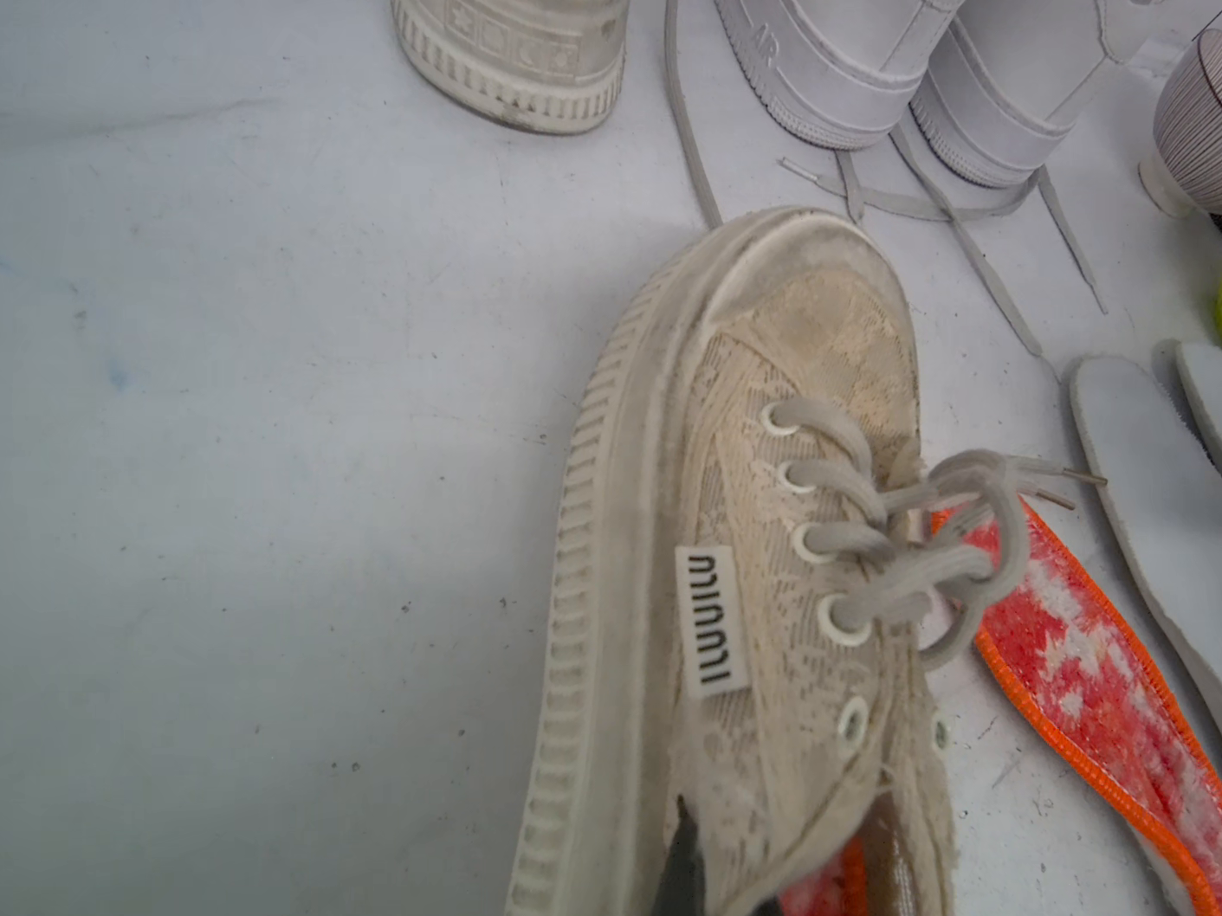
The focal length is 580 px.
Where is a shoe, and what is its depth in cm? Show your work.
Location: (525, 59)
Edge pixels: (416, 67), (623, 67)
Span in pixels = 623 - 416 = 207 px
Actual span ≈ 7.0 cm
Distance = focal length * actual span / span in pixels = 580 * 7.0 / 207 = 19.6 cm
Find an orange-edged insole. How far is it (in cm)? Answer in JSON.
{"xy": [1062, 651], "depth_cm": 21.9}
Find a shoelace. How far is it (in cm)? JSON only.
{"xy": [981, 481], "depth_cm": 11.4}
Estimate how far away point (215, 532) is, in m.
0.14
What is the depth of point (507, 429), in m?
0.17
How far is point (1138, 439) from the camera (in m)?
0.28
